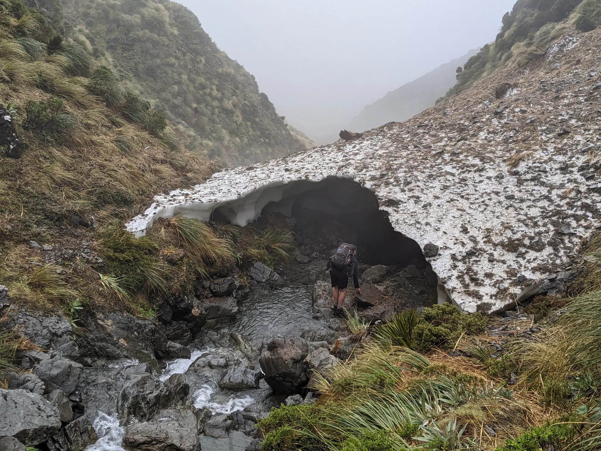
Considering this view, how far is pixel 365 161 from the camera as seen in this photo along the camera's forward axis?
11.0m

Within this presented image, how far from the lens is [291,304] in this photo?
9542 mm

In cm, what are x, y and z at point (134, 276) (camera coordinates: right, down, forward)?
(-314, 95, 724)

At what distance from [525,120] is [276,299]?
7653 millimetres

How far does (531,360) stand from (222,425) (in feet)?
12.4

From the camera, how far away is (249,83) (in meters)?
37.6

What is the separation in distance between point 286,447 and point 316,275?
7625 millimetres

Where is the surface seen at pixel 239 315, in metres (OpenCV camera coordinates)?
(-1.39, 2.00, 8.79)

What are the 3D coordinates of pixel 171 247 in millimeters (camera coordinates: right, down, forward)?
(-2805, 470, 8393)

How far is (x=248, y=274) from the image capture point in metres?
10.3

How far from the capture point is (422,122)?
12.7 m

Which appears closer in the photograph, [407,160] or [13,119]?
[13,119]

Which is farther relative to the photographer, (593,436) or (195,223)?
(195,223)

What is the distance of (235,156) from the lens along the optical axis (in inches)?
1107

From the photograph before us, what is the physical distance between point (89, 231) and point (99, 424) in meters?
3.98

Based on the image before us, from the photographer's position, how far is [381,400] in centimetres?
397

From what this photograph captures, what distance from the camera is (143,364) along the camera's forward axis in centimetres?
610

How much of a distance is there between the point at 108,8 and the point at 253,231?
26376mm

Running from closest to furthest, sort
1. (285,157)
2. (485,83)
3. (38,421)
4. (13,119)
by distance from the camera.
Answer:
(38,421) → (13,119) → (285,157) → (485,83)

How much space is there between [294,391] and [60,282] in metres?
4.10

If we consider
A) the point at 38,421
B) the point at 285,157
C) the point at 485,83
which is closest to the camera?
the point at 38,421

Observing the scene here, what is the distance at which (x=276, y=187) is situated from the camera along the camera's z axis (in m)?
11.7

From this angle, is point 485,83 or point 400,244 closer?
point 400,244
